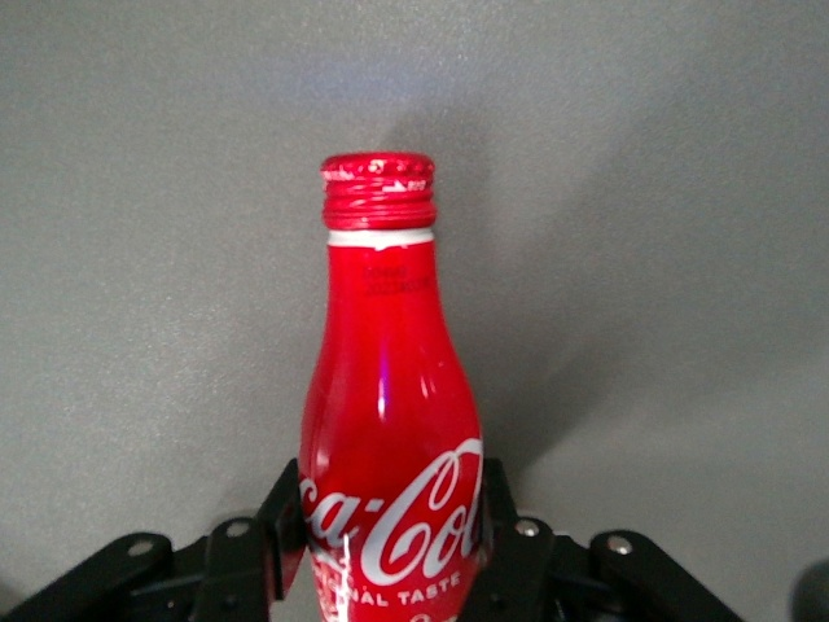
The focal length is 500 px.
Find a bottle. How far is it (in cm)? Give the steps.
Position in the image: (390, 447)
Opposite edges: (310, 386), (468, 386)
Span in the image = 468 - 310 = 158 px
Physical span ≈ 4.0 cm
Depth = focal length * physical span / span in the image = 500 * 4.0 / 158 = 12.7 cm
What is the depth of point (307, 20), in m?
0.134
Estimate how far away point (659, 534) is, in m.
0.171
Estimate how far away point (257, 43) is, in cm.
13.6
